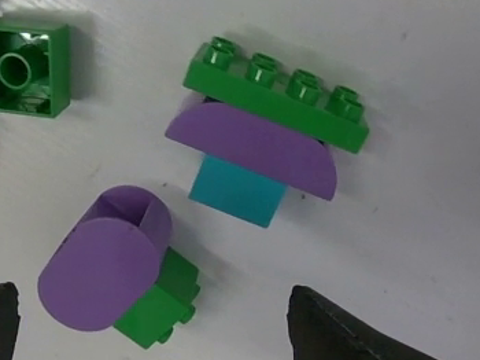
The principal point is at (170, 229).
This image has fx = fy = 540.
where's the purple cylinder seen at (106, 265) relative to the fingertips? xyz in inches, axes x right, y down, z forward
(-0.8, -0.1, 2.8)
